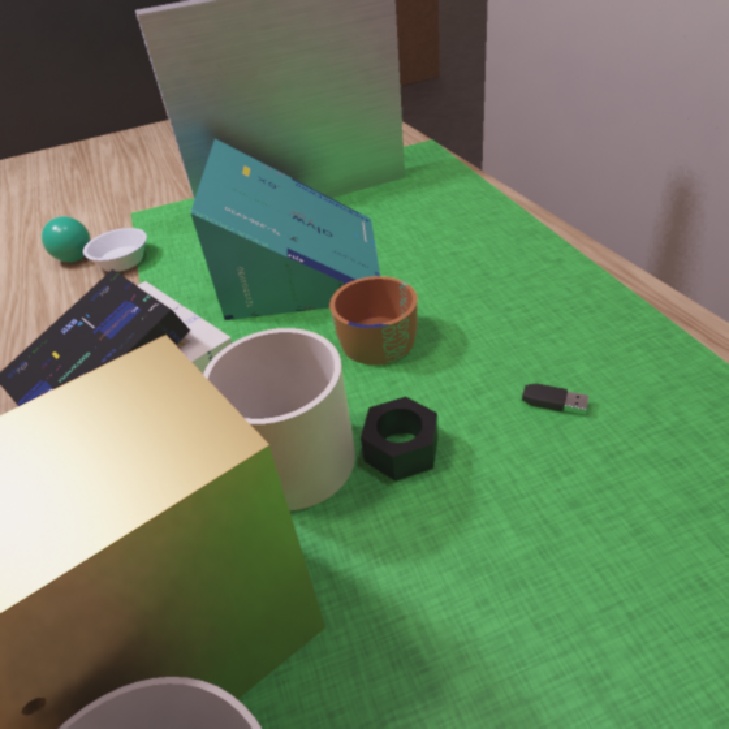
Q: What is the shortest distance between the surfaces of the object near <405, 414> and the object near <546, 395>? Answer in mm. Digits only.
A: 56
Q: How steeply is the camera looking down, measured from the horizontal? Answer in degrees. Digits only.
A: 41
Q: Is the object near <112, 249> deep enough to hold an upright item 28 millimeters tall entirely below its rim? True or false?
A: False.
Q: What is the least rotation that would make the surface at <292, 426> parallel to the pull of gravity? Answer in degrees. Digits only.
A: 0
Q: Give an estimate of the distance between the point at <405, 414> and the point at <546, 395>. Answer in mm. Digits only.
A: 83
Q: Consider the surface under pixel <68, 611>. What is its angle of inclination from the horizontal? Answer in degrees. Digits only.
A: 90
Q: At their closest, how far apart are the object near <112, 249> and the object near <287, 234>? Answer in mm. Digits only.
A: 77
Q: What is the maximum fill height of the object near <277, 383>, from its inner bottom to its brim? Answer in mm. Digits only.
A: 63
